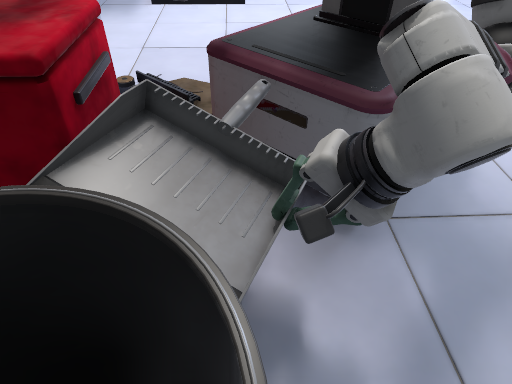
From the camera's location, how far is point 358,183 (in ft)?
0.976

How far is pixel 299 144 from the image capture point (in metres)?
0.637

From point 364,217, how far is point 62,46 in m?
0.489

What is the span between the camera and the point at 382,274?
1.888 feet

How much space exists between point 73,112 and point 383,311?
1.812 ft

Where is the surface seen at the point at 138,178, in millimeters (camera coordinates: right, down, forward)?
(-135, -15, 417)

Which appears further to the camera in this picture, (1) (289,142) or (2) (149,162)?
(1) (289,142)

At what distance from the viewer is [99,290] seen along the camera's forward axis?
9.67 inches

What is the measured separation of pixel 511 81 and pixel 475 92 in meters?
0.180

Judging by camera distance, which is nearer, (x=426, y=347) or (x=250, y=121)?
(x=426, y=347)

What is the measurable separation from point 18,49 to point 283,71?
373 millimetres

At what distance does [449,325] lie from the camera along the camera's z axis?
0.511 m

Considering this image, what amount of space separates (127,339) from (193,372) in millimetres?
60

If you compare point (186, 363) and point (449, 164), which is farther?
point (186, 363)

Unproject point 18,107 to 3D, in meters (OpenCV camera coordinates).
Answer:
(-0.327, -0.116, 0.501)

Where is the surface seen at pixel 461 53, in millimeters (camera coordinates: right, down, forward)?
(134, -90, 237)

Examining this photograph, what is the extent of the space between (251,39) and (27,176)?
1.495 feet

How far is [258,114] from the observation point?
67.1cm

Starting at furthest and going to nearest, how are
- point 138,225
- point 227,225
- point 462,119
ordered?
1. point 227,225
2. point 462,119
3. point 138,225

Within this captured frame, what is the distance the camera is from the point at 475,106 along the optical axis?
222 mm

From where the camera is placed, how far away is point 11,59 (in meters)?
0.461

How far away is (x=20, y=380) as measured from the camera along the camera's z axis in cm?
29.0

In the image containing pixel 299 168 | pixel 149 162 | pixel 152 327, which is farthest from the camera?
pixel 149 162
